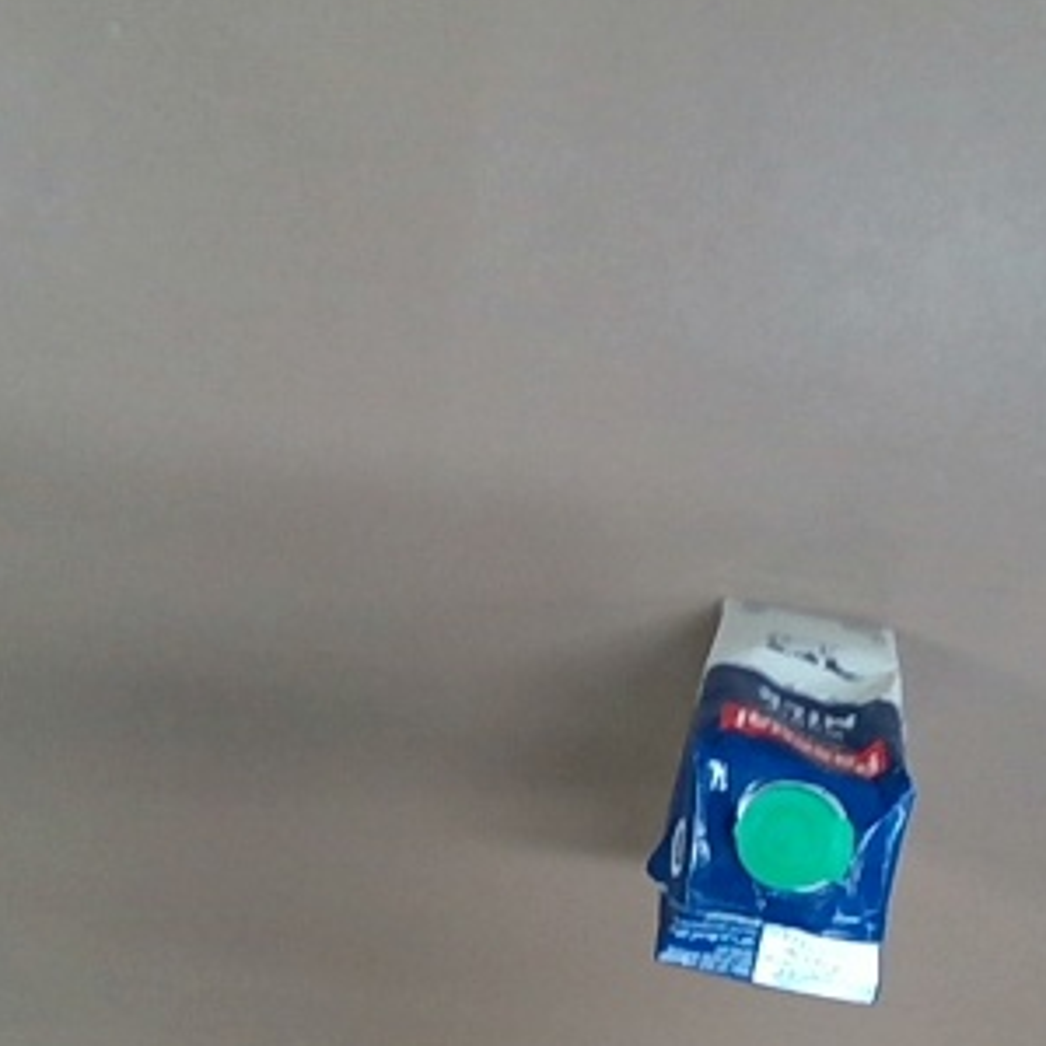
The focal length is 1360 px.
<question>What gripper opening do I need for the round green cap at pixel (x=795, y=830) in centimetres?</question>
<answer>Around 3.4 cm</answer>
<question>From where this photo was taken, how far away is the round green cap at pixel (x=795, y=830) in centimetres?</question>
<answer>Around 40.0 cm</answer>
